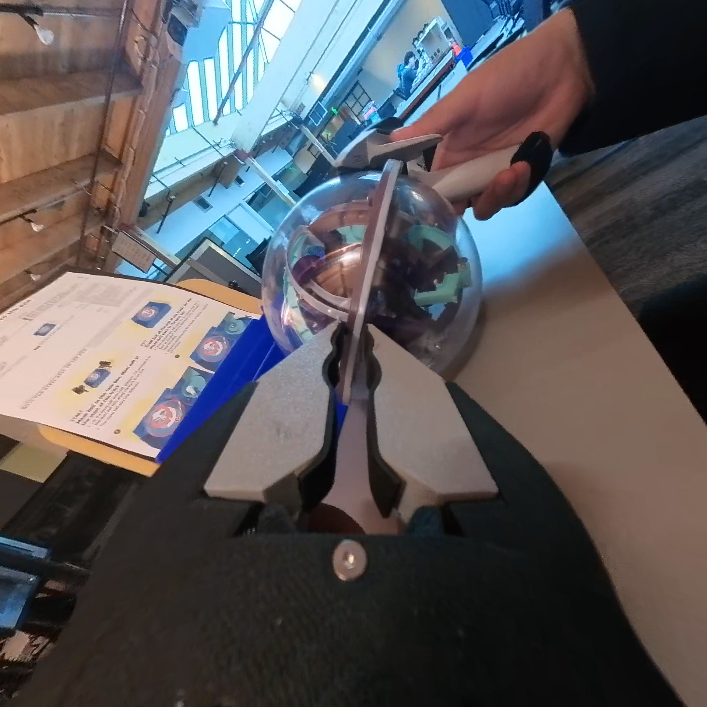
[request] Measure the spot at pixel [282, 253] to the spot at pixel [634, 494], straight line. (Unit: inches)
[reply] 7.7
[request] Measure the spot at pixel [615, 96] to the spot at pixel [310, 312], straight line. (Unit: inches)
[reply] 9.5
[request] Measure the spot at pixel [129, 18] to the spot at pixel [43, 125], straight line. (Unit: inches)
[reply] 60.0
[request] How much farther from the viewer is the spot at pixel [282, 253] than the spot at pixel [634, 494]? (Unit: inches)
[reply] 2.2
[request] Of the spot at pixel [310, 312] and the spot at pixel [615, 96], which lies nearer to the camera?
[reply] spot at pixel [310, 312]
